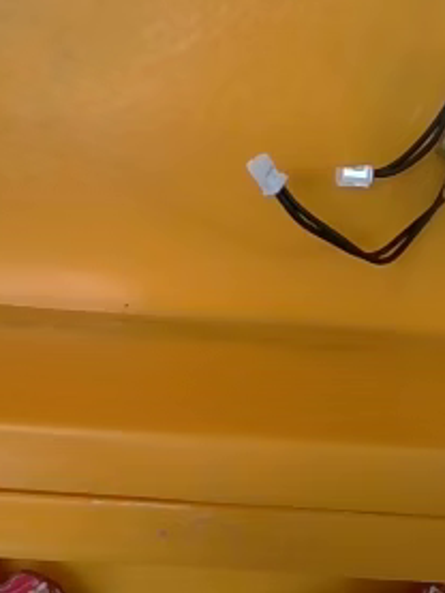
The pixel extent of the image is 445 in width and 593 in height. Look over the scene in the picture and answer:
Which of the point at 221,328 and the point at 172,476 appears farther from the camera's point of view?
the point at 221,328

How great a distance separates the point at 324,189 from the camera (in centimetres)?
22.1

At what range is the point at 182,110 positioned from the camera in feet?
0.705

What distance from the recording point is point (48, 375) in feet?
0.622

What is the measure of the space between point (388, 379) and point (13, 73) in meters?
0.121

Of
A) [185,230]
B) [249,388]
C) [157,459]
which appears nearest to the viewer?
[157,459]

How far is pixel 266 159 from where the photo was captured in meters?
0.208

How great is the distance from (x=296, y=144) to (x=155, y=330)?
0.061m

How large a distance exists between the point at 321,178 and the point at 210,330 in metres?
0.049

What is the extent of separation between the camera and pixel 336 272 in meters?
0.227

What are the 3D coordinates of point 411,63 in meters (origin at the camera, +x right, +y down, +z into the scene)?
(0.048, -0.059, 0.213)

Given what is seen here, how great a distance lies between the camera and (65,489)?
0.173 meters

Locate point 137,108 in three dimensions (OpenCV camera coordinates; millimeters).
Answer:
(-22, -48, 215)

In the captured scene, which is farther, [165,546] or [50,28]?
[50,28]

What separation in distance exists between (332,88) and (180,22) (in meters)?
0.042

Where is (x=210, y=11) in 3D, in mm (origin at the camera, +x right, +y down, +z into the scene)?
(-3, -71, 209)

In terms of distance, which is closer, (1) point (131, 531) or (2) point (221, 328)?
(1) point (131, 531)

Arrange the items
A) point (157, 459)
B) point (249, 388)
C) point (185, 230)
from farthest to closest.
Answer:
point (185, 230) > point (249, 388) > point (157, 459)

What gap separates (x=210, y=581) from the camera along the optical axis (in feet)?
0.820

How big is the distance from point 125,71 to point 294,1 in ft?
0.149

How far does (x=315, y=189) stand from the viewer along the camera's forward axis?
0.725 feet

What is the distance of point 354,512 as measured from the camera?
6.84 inches
